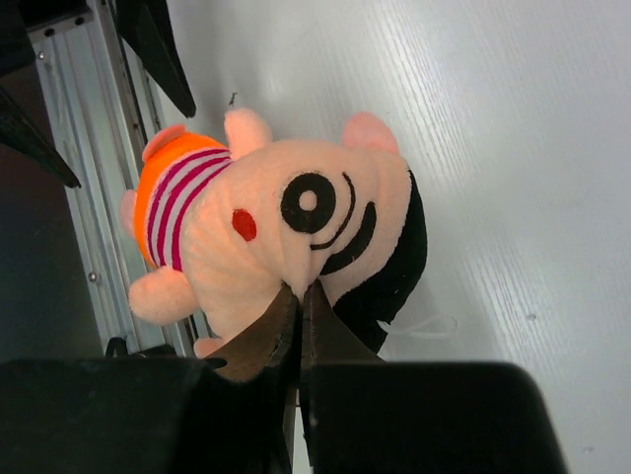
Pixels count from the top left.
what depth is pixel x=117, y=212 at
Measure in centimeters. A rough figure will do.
37
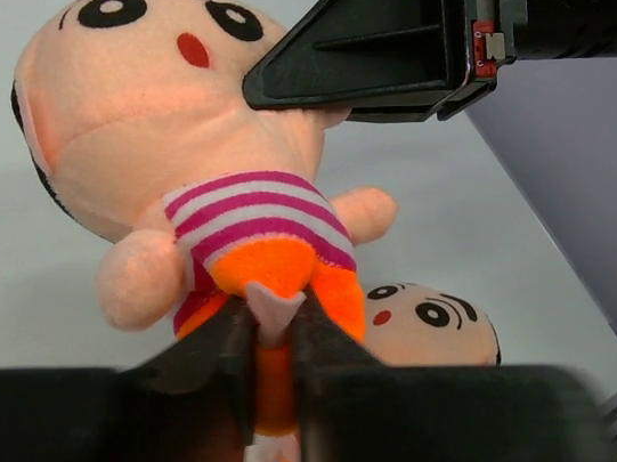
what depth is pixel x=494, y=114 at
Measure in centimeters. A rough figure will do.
62
